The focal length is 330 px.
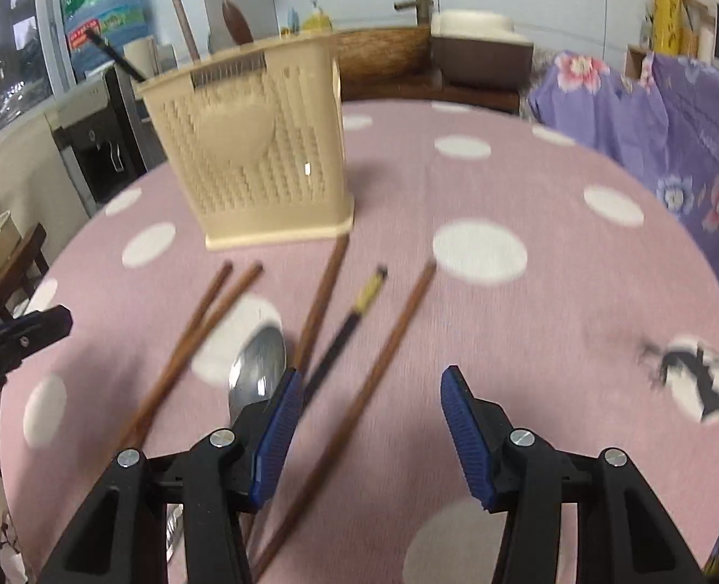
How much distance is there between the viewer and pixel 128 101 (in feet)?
2.019

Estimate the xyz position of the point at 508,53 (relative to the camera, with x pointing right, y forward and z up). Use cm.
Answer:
(30.1, 50.3, 49.0)

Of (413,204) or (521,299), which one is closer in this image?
(521,299)

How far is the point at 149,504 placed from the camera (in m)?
0.057

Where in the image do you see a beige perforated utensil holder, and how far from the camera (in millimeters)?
(257,155), 212 millimeters

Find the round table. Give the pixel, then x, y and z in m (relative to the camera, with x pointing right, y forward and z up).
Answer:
(534,318), at (0.107, 0.185, -0.017)

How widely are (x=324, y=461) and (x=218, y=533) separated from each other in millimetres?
101

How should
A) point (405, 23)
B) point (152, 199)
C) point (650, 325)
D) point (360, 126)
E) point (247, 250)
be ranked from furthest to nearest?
point (405, 23), point (360, 126), point (152, 199), point (247, 250), point (650, 325)

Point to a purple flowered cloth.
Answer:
(697, 182)

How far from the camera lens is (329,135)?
0.673 feet

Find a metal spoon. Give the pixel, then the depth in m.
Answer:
(257, 367), 0.161 m

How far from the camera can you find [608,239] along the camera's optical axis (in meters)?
0.227

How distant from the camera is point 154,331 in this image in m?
0.213

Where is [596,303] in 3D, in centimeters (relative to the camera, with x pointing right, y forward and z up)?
(16.0, 18.4, -0.8)

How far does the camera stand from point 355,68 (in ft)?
2.215

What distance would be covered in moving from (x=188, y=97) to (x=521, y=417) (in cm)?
27.6

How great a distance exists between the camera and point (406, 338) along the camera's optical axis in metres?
0.188

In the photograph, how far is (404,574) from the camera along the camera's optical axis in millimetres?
101

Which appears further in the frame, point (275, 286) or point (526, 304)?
point (275, 286)

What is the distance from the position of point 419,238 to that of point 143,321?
0.741 ft

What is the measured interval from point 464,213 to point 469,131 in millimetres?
220
